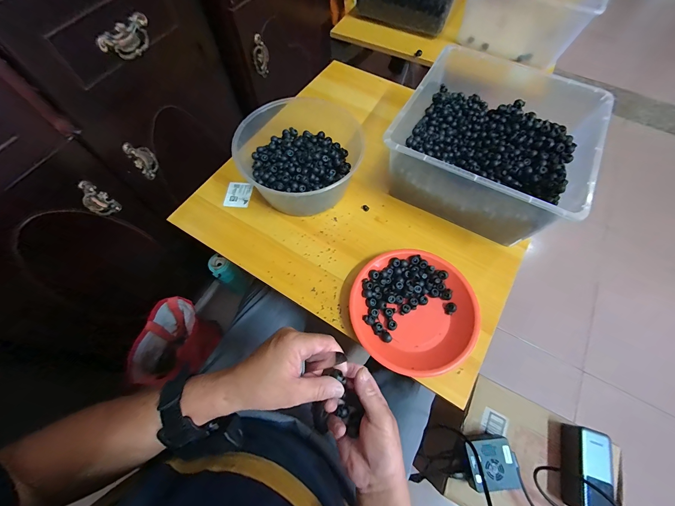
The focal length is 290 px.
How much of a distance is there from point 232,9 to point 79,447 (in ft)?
2.306

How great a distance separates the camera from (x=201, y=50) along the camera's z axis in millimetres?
560

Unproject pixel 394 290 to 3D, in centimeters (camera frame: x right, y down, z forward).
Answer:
(9.2, 6.2, 46.2)

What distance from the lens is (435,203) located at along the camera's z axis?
506 mm

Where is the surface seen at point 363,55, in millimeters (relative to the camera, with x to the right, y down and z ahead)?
(128, -978, 1415)

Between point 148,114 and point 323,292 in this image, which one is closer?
point 323,292

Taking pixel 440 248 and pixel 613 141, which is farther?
pixel 613 141

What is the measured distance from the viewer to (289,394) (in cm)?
29.8

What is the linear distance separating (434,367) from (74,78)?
67.3 centimetres

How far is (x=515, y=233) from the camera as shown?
47.4cm

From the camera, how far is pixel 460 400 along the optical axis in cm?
41.4

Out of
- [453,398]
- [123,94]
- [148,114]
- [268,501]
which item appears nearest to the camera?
[268,501]

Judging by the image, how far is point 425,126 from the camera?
56.3cm

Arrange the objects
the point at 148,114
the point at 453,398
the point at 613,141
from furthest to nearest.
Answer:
the point at 613,141 > the point at 148,114 > the point at 453,398

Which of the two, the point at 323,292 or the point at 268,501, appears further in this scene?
the point at 323,292

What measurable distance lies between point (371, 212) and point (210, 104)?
44.6cm

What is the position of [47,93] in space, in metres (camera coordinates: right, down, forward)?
(-0.423, -0.234, 0.417)

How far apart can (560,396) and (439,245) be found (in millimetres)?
657

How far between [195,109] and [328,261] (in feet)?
1.507

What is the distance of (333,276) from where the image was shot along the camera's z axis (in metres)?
0.494

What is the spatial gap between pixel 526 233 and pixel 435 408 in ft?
1.464

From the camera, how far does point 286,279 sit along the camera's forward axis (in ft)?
1.619

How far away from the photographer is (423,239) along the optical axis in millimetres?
527
